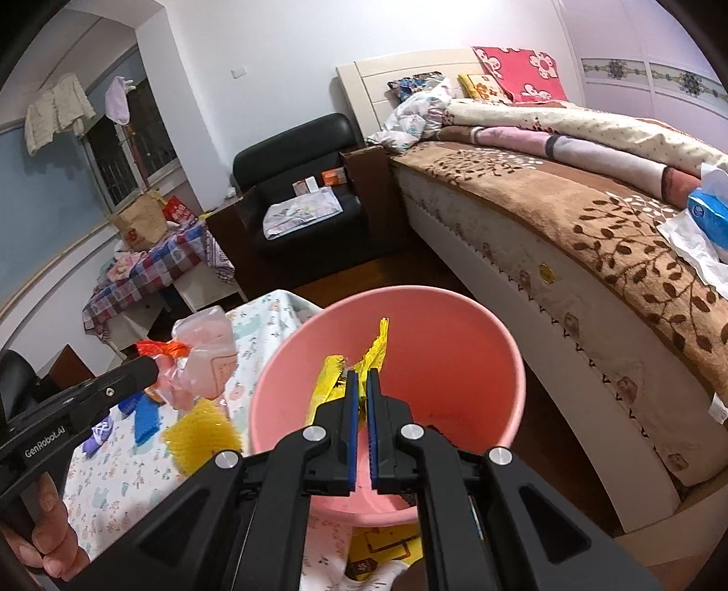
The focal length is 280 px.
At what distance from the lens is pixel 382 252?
1.40m

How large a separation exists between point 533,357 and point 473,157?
1.981 feet

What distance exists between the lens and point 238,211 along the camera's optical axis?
3.903 ft

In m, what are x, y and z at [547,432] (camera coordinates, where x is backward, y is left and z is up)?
(-0.489, -0.422, -0.309)

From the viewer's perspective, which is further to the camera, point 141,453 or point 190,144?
point 190,144

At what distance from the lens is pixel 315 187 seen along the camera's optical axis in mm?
1480

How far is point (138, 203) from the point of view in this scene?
4.366 ft

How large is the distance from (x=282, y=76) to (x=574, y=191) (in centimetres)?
187.8

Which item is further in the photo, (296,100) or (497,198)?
(296,100)

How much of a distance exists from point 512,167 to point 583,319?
426mm

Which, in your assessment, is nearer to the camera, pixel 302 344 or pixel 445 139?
pixel 302 344

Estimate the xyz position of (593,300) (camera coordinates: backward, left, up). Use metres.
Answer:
(-0.320, -0.345, -0.003)

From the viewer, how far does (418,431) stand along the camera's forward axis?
7.6 cm

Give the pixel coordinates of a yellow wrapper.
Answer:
(329, 387)

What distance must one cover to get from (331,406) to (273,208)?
1.50 m

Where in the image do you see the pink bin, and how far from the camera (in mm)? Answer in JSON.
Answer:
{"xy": [456, 326], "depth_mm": 262}

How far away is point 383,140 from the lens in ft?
3.95

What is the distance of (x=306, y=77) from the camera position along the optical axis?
1.44 meters

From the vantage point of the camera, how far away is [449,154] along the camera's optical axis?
87.4 cm
